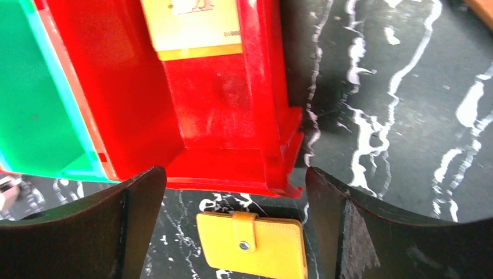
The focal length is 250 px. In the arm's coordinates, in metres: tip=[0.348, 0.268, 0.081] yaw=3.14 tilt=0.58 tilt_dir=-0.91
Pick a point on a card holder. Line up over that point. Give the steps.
Card holder: pixel (252, 244)
Spot straight below the gripper: (265, 134)
Offset right in the picture ≈ -0.004 m
Offset up in the picture ≈ -0.104 m
Picture right, in the arm's axes = (cos(yaw), sin(yaw)) = (cos(3.14), sin(3.14)) = (-1.000, 0.002)
Picture up, in the arm's axes = (-sin(yaw), cos(yaw)) = (-0.002, -1.000)
Move = offset right · picture right + offset up · picture up = -0.004 · (-1.000, 0.002) + (-0.104) · (-0.002, -1.000) = (0.004, 0.104) m
Goal = tip + move = (0.348, 0.268) + (0.004, 0.104) = (0.352, 0.372) m
Distance to move = √(0.004² + 0.104²) = 0.104 m
Lined up to begin with (within 0.02 m)? 0.104 ≥ 0.02, so no
